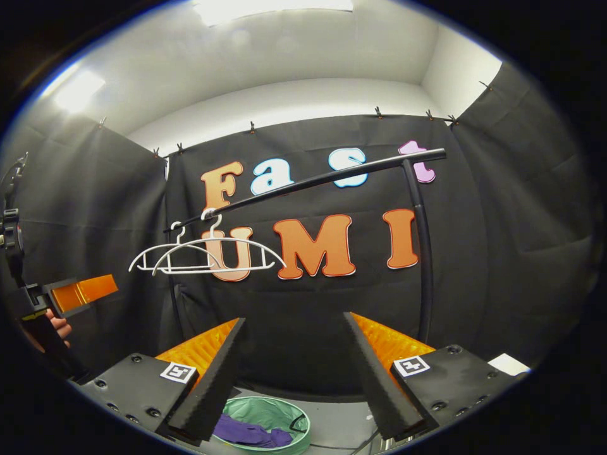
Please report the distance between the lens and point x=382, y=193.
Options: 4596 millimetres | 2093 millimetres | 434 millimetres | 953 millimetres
953 millimetres
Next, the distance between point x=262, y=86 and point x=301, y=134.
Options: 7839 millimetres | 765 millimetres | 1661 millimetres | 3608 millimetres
1661 millimetres
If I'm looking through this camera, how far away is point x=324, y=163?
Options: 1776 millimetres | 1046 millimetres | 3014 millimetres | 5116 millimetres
1046 millimetres
